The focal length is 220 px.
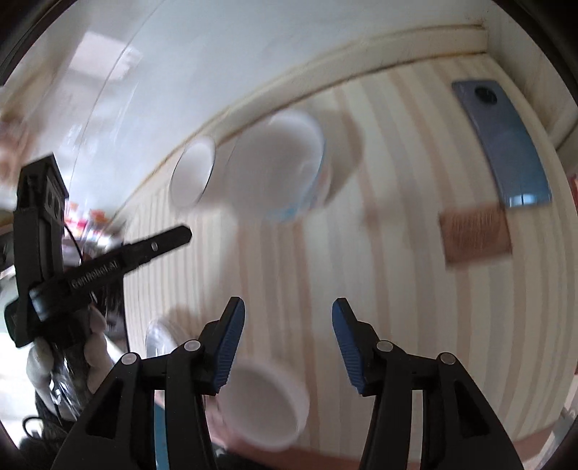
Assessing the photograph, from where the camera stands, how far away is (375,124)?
208 millimetres

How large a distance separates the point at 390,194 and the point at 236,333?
7.20 inches

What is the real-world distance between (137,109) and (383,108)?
34.0cm

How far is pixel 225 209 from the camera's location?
32.0cm

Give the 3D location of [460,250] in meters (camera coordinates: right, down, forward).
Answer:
(0.152, 0.004, 0.154)

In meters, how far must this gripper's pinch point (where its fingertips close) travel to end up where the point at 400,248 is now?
0.122

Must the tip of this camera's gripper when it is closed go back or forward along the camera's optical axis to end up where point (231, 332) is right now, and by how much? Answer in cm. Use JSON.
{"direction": "back", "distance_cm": 4.1}

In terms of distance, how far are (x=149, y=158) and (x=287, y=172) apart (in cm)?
30.6

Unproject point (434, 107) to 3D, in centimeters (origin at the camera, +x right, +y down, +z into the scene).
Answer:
(16.0, -15.1, 16.9)

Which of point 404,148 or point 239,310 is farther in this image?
point 404,148

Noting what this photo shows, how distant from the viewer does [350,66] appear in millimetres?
208

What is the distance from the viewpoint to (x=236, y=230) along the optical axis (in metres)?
0.302

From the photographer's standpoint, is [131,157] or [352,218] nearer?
[352,218]

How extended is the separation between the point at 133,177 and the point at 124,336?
537 mm

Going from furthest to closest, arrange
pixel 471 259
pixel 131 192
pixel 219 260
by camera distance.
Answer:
1. pixel 131 192
2. pixel 219 260
3. pixel 471 259

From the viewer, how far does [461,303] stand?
0.485 feet

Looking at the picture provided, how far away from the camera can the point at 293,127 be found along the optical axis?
20.9 centimetres

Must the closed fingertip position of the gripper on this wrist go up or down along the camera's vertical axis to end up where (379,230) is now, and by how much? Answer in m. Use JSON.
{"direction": "up", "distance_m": 0.051}

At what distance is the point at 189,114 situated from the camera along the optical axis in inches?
10.95

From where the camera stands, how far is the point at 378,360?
66 millimetres

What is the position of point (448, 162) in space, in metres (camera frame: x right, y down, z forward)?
(0.155, -0.080, 0.163)

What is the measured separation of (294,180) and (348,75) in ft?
0.552

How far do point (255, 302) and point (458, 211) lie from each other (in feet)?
0.812

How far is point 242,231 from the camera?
0.295 m

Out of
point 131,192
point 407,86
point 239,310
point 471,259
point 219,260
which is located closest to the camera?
point 239,310

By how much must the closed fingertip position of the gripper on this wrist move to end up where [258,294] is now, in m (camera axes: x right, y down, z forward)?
(-0.037, 0.024, 0.139)

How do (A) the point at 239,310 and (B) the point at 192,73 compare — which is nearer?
(A) the point at 239,310
